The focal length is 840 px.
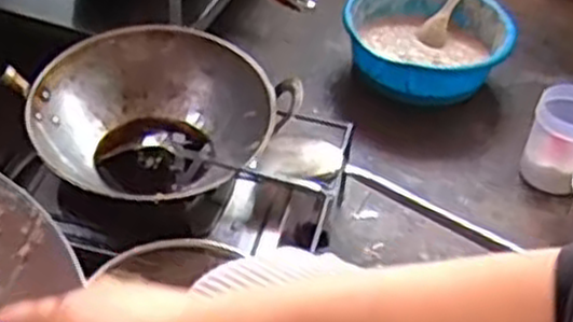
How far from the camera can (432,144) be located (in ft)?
4.382

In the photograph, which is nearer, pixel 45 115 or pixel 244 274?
pixel 244 274

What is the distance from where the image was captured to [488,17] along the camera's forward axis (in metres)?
1.418

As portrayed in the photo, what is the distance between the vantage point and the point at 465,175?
1265mm

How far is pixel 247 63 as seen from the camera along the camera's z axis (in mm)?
1069

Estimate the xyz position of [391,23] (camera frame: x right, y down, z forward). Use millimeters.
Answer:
(180, -237, 1444)

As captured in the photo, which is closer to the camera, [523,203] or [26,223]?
[26,223]

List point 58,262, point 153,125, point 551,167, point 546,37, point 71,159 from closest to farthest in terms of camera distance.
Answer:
point 58,262, point 71,159, point 153,125, point 551,167, point 546,37

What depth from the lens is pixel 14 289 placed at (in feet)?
2.510

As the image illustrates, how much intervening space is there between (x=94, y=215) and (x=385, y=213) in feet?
1.355

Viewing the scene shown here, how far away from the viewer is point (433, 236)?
116.8 cm

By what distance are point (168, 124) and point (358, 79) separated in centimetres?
40.8

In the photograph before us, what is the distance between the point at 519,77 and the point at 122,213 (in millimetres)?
738

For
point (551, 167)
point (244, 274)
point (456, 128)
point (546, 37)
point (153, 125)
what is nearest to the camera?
point (244, 274)

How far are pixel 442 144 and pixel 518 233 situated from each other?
19.7 centimetres

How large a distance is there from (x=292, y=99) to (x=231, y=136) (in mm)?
87

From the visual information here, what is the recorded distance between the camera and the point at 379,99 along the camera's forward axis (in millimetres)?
1391

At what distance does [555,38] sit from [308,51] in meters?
0.452

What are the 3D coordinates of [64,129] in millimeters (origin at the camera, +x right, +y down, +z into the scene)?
(-274, -39, 1030)

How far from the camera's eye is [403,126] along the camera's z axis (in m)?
1.369

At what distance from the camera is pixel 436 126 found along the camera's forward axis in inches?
53.14

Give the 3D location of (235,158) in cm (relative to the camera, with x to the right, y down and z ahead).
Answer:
(-6.0, -0.3, 99.7)
